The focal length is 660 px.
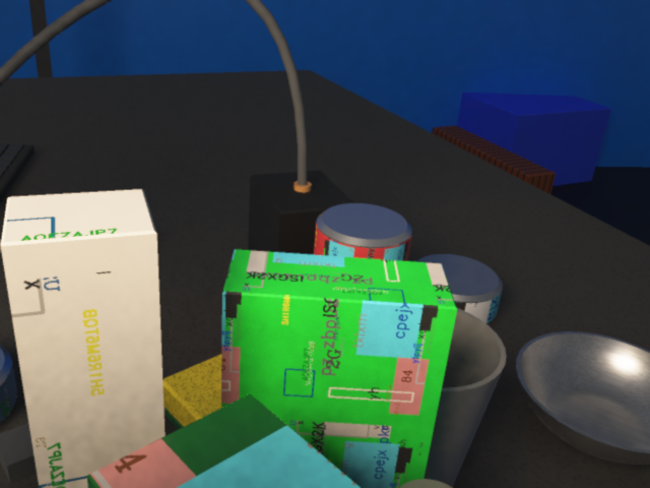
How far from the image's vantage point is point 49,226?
207 millimetres

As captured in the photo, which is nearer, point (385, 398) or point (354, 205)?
point (385, 398)

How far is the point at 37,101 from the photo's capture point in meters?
1.103

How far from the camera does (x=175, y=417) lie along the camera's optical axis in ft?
1.447

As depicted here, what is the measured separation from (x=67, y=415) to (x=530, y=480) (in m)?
0.313

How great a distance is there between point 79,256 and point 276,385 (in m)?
0.110

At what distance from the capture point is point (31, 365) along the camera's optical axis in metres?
0.216

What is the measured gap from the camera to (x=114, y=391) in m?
0.232

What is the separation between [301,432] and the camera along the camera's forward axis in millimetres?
292

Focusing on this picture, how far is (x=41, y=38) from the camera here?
1.544 feet

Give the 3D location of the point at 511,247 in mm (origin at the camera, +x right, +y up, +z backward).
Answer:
(209, -4, -739)

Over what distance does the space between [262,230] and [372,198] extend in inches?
10.91

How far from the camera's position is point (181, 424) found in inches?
17.29

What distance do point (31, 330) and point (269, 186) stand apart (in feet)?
1.257

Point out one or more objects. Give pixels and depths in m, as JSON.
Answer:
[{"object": "bowl", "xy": [590, 392], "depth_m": 0.508}]

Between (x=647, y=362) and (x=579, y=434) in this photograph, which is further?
(x=647, y=362)

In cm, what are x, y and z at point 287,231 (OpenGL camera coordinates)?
(-3.1, 1.1, -54.6)

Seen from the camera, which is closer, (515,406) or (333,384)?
(333,384)
